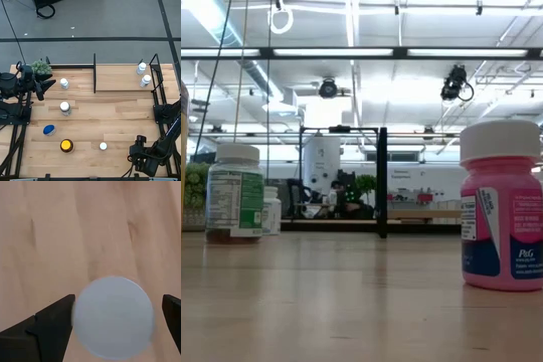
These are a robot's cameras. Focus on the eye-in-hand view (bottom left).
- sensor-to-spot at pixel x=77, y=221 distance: 163 mm
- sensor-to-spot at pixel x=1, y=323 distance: 161 mm
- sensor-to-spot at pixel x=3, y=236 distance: 170 mm
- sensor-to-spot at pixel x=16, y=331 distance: 62 mm
